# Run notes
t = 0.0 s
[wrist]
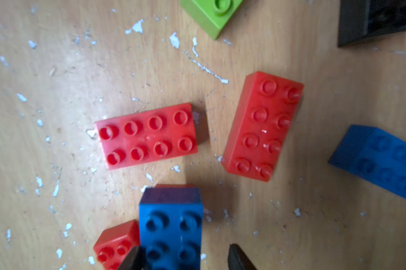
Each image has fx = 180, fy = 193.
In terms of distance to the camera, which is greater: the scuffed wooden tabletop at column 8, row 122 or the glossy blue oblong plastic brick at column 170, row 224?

the scuffed wooden tabletop

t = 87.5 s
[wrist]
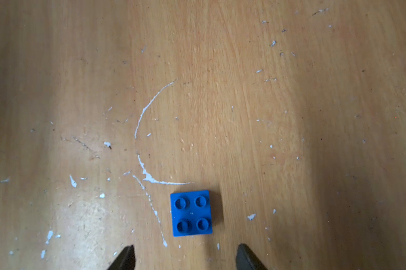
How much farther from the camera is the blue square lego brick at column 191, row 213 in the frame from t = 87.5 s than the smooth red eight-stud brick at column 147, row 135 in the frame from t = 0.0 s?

0.9 inches

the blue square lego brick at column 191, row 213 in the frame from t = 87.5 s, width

1.2 inches

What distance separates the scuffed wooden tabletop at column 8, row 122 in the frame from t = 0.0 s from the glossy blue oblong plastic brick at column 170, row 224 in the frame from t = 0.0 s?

5.6 inches

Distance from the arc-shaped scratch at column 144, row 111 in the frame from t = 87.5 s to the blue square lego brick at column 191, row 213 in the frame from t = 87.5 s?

3.9 inches

